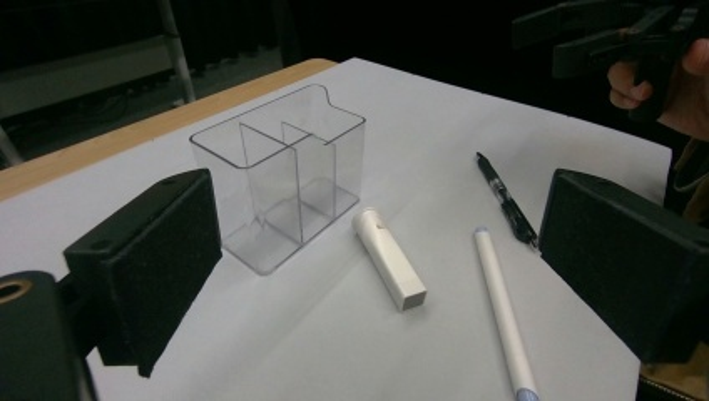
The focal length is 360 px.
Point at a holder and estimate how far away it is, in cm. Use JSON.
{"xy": [280, 154], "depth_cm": 23.5}
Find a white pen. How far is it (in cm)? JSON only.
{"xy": [512, 346], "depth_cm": 23.1}
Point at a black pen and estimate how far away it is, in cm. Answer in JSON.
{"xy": [522, 229], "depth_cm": 31.8}
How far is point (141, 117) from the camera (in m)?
1.955
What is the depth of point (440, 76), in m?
1.003
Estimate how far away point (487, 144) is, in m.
0.445
